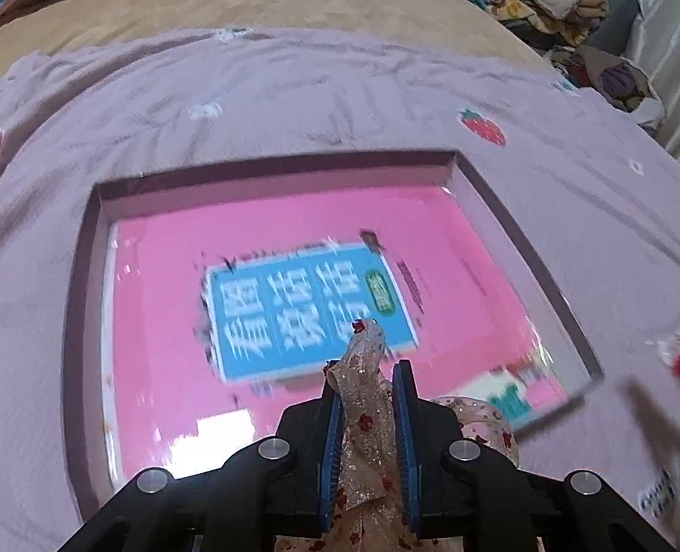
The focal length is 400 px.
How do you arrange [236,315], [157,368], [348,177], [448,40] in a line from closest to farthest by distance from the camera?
[157,368] → [236,315] → [348,177] → [448,40]

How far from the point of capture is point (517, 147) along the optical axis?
41.4 centimetres

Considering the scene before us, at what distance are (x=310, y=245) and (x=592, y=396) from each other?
0.777 feet

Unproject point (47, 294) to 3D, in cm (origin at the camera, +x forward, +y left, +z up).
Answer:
(21.9, 20.3, -1.2)

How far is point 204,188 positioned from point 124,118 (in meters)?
0.157

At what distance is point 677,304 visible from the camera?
312 millimetres

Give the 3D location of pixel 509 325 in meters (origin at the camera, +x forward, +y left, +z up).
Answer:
(0.265, -0.122, -0.036)

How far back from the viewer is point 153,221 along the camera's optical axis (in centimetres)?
27.5

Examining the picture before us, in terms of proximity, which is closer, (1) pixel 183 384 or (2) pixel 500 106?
(1) pixel 183 384

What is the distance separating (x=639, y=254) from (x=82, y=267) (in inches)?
20.03

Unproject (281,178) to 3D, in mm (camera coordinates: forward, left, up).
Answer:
(299, 46, 75)

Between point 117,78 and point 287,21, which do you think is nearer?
point 117,78

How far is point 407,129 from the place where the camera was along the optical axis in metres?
0.391

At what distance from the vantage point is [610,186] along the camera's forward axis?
408mm

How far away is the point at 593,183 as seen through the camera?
402 mm

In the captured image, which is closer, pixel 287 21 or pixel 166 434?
pixel 166 434

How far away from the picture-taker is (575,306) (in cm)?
28.5

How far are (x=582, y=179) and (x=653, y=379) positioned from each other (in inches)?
10.10

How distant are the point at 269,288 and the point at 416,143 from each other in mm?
222

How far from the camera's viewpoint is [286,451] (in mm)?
75

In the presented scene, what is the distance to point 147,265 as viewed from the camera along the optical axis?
25.3 centimetres

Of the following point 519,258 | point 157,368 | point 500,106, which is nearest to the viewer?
point 157,368

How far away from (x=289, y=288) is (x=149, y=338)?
9.6cm
